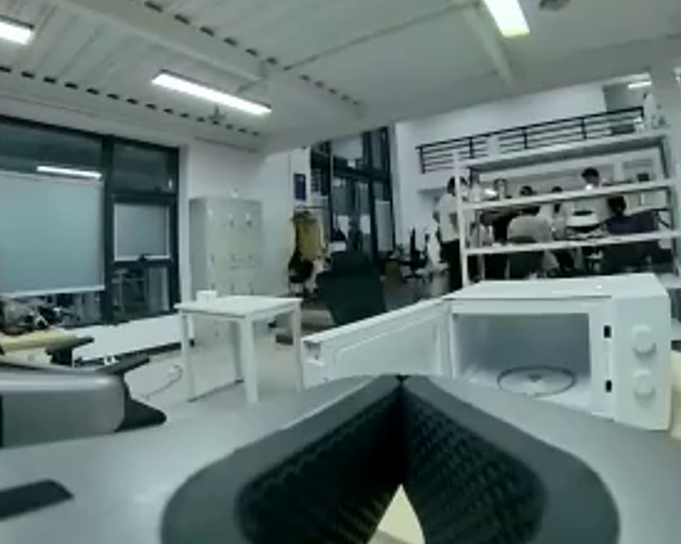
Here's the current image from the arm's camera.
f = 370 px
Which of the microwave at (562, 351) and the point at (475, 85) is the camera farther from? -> point at (475, 85)
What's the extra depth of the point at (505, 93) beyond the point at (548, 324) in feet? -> 8.4
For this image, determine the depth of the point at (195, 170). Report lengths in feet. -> 15.2
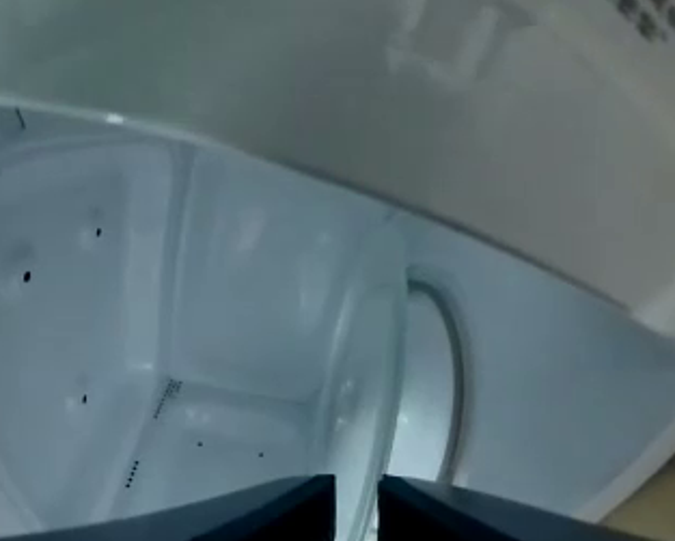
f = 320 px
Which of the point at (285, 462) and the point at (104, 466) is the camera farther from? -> point at (285, 462)
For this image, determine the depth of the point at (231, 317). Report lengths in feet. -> 0.9
